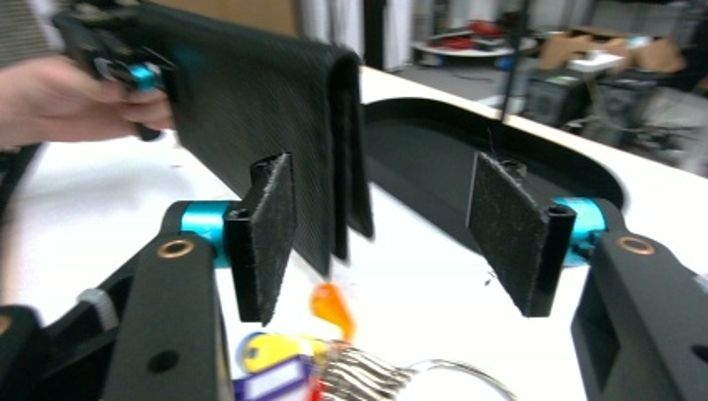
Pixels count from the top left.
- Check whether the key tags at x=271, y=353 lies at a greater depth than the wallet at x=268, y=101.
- Yes
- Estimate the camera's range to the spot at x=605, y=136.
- 148 cm
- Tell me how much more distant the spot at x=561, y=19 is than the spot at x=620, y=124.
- 149 cm
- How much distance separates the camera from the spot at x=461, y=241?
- 28 cm
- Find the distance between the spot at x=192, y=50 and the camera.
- 19 cm
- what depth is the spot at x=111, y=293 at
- 7 cm
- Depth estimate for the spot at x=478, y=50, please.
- 267 cm
